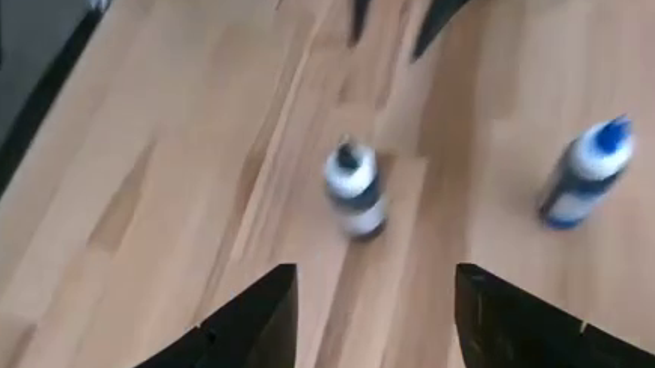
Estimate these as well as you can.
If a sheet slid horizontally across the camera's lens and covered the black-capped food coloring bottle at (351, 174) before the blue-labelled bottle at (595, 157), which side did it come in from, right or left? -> Left.
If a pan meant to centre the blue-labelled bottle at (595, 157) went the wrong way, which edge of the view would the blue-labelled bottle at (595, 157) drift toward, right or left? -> Right.
